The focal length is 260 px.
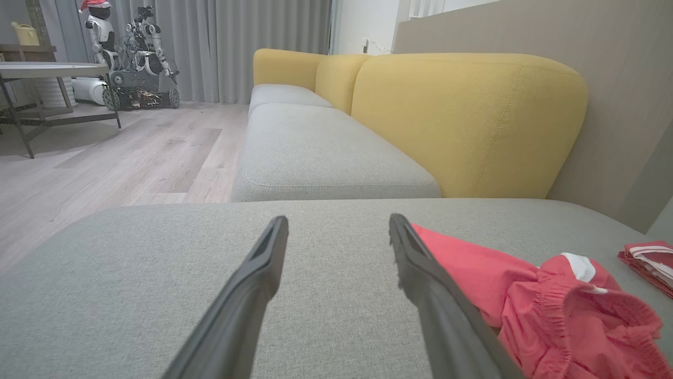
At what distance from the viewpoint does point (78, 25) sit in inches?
99.68

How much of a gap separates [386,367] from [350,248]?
0.486 ft

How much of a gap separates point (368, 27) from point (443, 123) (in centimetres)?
176.6

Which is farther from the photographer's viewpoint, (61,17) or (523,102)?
(61,17)

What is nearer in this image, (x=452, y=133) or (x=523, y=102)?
(x=523, y=102)

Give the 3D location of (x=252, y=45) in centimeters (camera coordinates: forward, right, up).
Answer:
(313.5, -105.1, 193.9)

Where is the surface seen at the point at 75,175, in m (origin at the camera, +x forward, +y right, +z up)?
(1.210, -1.295, 0.129)

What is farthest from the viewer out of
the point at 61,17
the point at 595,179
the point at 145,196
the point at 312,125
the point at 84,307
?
the point at 61,17

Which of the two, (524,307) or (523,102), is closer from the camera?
(524,307)

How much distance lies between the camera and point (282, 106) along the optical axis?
1.377m

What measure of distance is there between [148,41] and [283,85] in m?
1.533

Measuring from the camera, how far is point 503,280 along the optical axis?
234 millimetres

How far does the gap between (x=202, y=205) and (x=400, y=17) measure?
5.986 ft

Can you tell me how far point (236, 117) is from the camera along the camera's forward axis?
2.622 meters

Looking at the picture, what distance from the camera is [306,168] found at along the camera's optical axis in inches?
25.59

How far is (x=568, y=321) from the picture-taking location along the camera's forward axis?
0.662 ft

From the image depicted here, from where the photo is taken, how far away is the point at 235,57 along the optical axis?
3.147 metres

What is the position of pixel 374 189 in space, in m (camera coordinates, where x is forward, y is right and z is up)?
(0.649, 0.093, 0.029)

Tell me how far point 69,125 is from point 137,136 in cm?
62.9

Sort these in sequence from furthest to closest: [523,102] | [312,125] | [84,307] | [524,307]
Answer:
[312,125], [523,102], [84,307], [524,307]

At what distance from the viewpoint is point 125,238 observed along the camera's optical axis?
323 millimetres

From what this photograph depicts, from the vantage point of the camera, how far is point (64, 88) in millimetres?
2136

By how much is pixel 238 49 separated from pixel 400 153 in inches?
124.75
